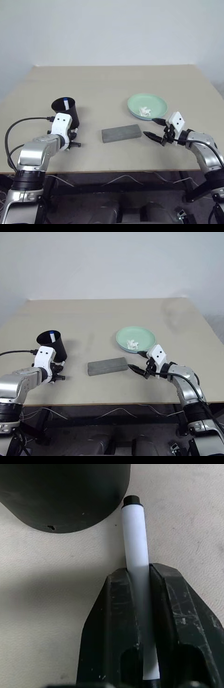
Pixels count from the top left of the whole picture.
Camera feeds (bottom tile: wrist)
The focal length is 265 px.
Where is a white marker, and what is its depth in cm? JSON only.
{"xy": [133, 535], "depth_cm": 10.4}
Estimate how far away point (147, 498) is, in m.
0.118
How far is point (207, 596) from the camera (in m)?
0.100
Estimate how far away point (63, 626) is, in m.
0.100
